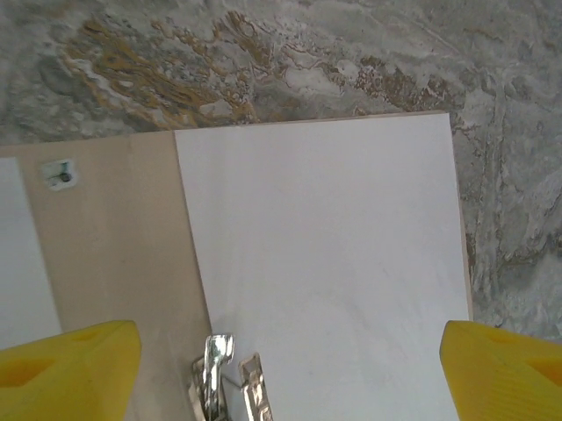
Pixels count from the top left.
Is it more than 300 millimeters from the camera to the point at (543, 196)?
yes
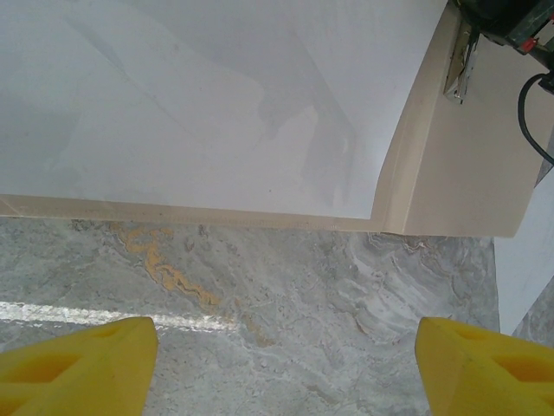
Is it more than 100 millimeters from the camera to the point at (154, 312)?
yes
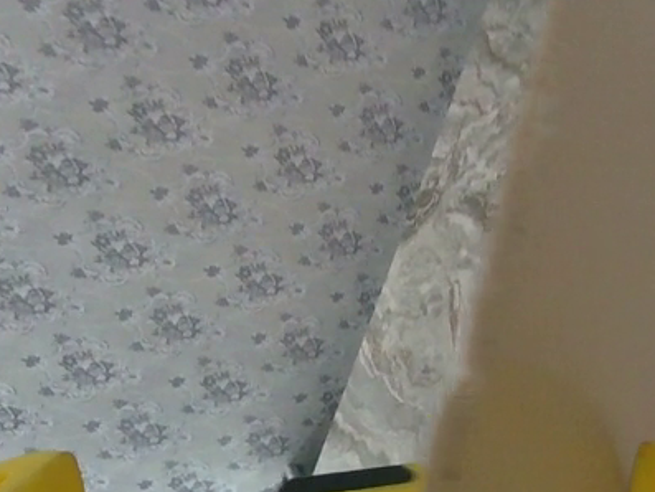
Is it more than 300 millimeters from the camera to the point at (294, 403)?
yes
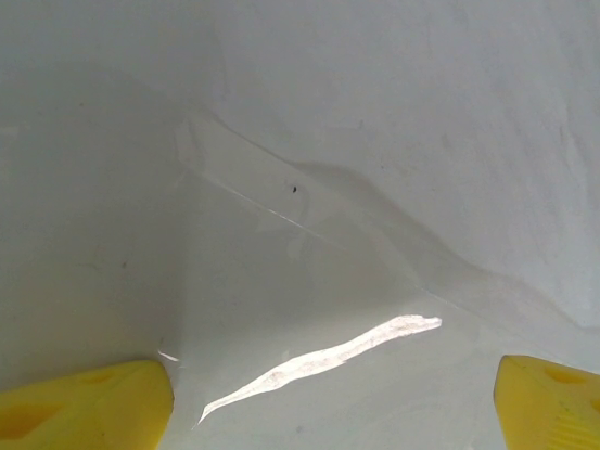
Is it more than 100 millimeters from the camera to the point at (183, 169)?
no
